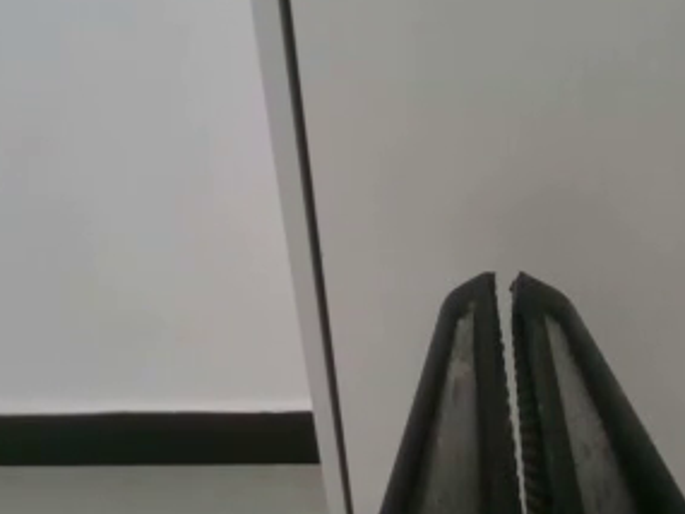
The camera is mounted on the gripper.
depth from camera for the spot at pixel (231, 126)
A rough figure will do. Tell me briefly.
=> 54cm.
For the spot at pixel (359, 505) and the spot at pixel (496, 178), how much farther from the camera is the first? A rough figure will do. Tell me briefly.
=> About 10cm.
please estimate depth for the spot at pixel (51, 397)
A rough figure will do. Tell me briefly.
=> It's 70cm away.
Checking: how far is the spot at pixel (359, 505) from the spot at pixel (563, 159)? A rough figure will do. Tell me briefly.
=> About 19cm.
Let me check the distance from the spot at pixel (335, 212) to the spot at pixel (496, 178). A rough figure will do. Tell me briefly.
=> Around 5cm.
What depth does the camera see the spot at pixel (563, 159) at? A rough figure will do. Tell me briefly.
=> It's 25cm away.
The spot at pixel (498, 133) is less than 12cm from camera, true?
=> no
